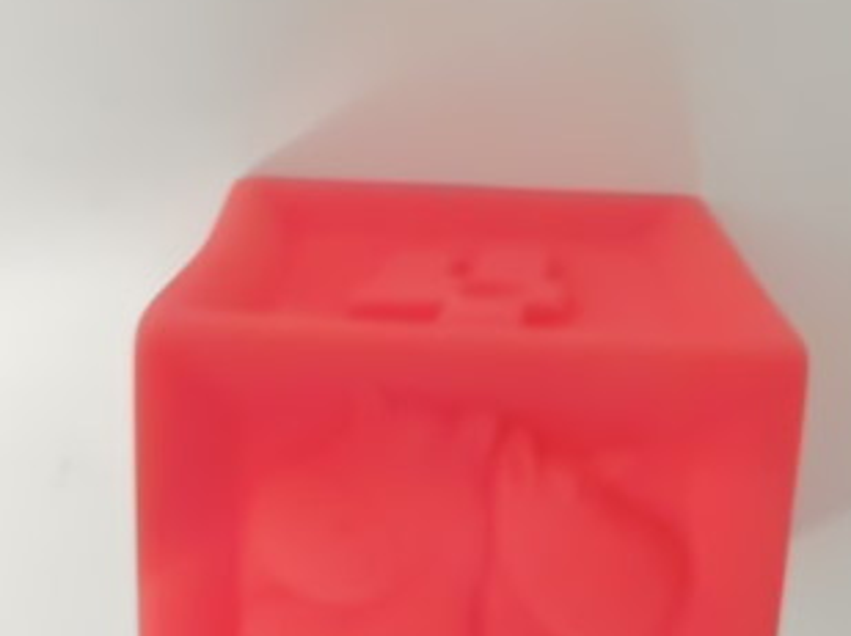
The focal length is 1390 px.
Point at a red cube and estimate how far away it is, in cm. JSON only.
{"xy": [472, 433], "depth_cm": 11.4}
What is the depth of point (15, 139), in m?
0.157
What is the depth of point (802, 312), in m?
0.163
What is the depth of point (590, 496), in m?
0.116
